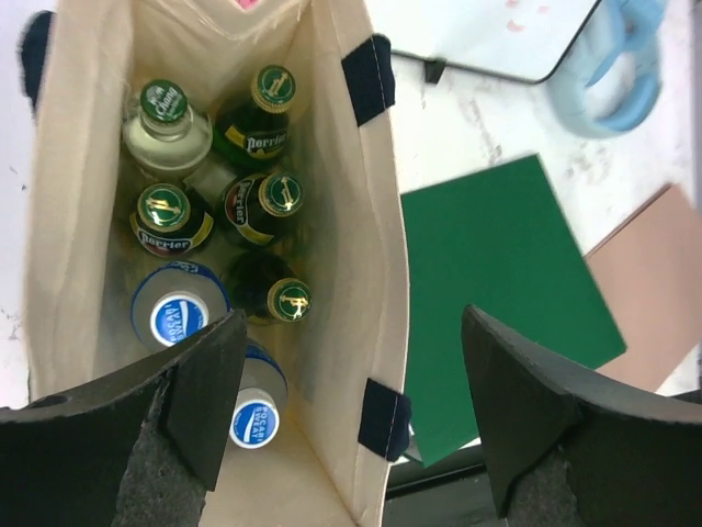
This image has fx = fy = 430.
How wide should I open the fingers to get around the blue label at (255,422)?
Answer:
24 mm
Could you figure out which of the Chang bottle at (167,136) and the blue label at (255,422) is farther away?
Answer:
the Chang bottle
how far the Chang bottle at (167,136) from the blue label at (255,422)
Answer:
195 mm
